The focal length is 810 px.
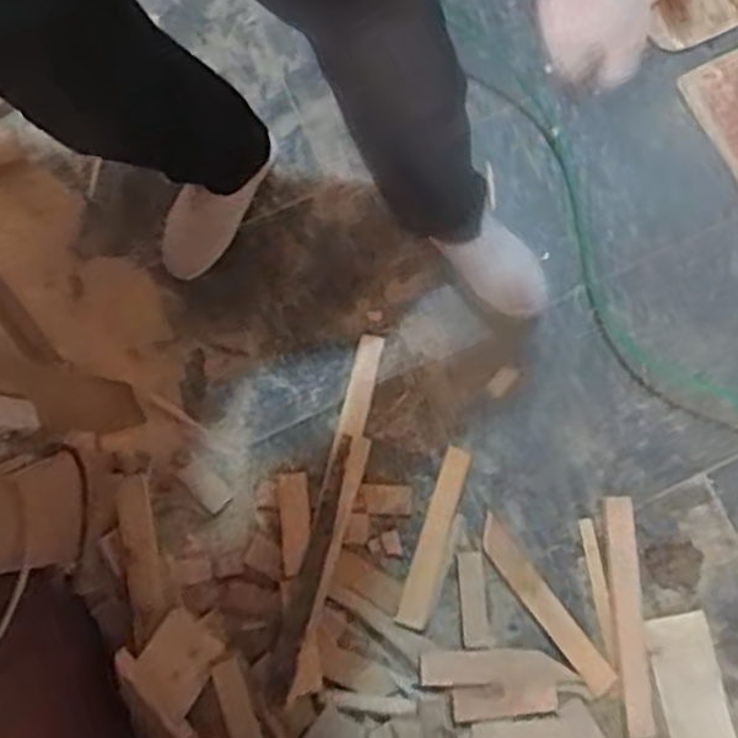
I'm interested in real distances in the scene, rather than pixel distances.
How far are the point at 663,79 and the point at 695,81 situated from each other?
0.049 metres

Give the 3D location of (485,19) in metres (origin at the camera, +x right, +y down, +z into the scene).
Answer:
(0.183, -0.550, 1.198)

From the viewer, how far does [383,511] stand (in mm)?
1127

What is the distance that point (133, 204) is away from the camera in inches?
46.00

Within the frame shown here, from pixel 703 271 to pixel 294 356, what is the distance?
0.597 meters

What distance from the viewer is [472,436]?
3.692 ft

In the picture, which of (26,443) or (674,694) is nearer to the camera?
(26,443)

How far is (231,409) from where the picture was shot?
45.86 inches

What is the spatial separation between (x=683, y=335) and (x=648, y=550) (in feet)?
0.964

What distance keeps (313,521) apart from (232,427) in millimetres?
172

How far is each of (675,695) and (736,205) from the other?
0.659 metres

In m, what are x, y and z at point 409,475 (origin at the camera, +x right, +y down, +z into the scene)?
(0.057, 0.137, 1.130)

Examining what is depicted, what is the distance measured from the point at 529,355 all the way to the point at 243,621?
1.678 feet

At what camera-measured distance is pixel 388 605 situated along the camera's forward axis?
1.108m

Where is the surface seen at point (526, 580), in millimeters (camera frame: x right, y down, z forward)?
(207, 266, 1101)

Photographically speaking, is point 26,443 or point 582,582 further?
point 582,582

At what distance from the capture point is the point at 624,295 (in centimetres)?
114.7

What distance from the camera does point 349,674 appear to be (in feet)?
3.546

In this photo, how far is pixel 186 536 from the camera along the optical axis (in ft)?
3.796

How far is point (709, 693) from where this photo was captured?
3.534 feet
